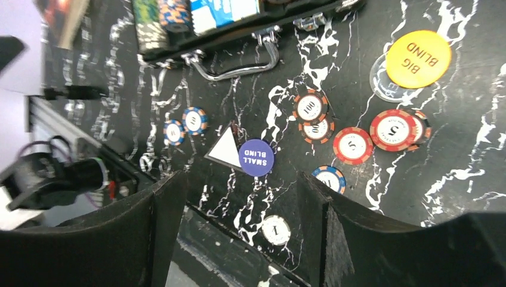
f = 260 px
end effector to the chip seen at <354, 146> axial - 8.8 cm
sideways alignment to the chip seen at <354, 146> - 11.4 cm right
